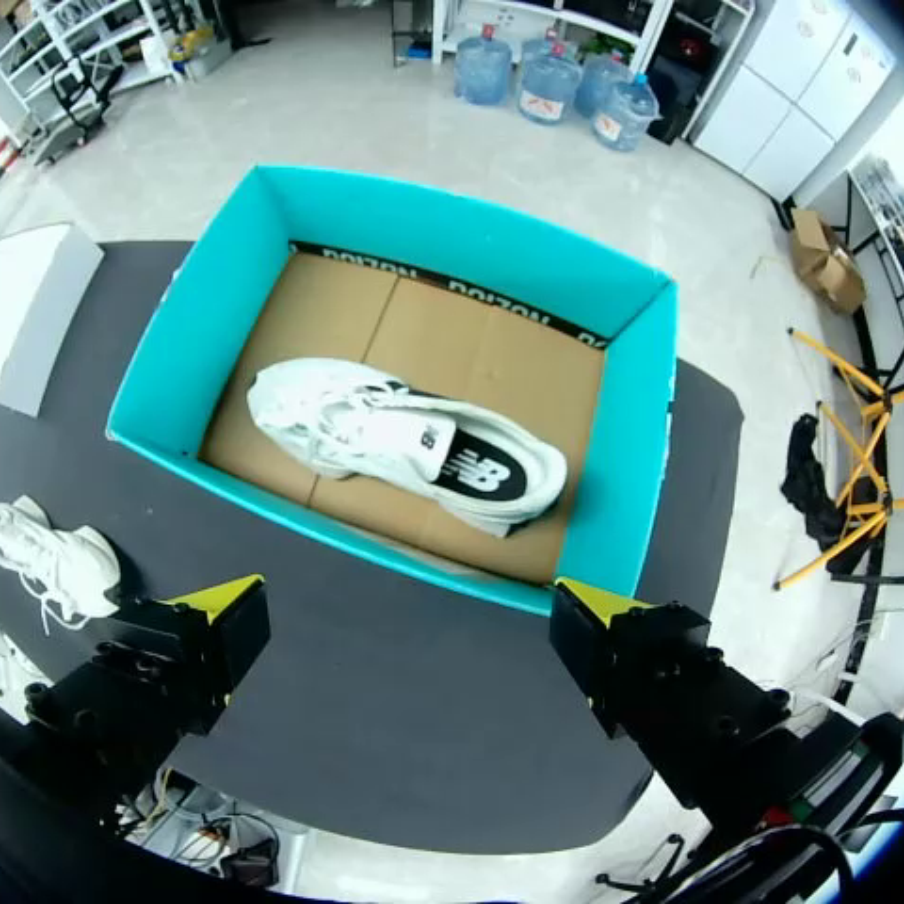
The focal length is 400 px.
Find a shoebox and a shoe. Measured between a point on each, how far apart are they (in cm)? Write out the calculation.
Shoebox: pixel (481, 302), depth: about 42.0 cm
Shoe: pixel (343, 419), depth: about 30.4 cm
Gap across the image: about 18.9 cm
Depth gap = 42.0 - 30.4 = 11.6 cm
Total distance = sqrt(gap across the image^2 + depth gap^2) = sqrt(18.9^2 + 11.6^2) = 22.2 cm
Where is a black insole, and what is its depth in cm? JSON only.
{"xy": [477, 469], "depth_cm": 34.1}
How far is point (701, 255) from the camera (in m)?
1.341
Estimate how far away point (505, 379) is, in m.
0.404
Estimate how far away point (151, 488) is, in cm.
39.1
